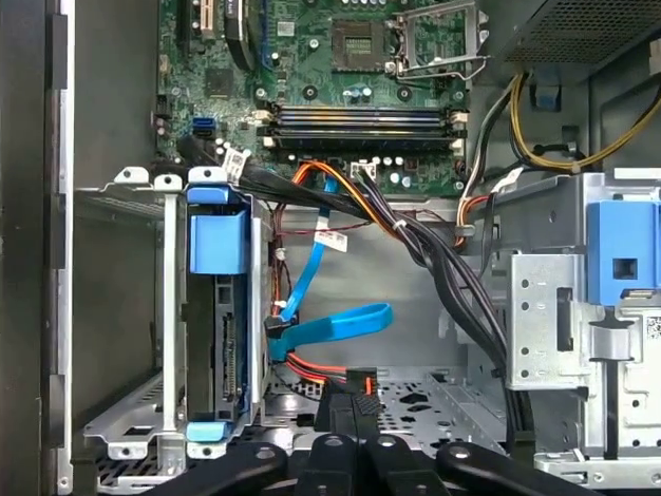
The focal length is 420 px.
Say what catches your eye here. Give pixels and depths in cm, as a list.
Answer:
- motherboard [339, 90]: 33.2 cm
- disk [218, 332]: 19.1 cm

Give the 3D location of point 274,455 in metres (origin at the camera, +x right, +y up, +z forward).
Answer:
(-0.014, -0.053, 0.106)

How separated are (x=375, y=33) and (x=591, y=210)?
22.7 cm

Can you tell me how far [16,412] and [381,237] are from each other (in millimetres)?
261

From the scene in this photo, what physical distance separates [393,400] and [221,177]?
0.656ft

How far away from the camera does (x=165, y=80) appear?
32.6cm

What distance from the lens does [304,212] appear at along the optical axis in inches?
12.72

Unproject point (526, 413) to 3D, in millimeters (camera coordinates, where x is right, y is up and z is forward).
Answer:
(95, -81, 203)

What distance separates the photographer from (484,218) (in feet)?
0.888

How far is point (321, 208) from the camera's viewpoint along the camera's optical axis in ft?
0.926

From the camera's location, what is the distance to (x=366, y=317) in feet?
0.696

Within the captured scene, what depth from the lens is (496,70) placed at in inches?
12.63

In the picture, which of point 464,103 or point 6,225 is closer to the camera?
point 6,225

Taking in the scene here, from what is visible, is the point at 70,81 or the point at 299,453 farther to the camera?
the point at 70,81

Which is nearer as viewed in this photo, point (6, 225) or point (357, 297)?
point (6, 225)

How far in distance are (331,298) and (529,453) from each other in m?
0.193

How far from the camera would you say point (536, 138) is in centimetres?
34.7

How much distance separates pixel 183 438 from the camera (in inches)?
7.30
